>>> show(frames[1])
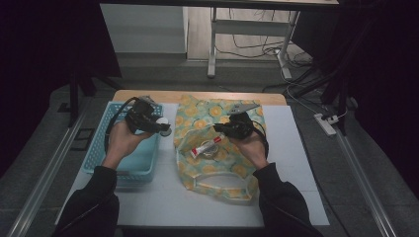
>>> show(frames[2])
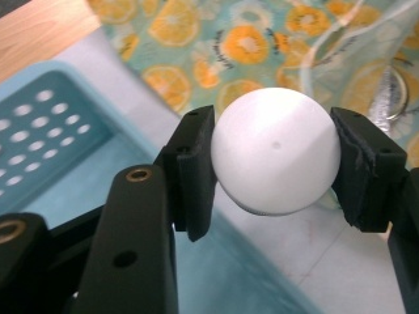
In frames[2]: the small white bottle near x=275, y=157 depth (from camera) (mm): 76
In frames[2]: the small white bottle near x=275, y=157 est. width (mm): 37
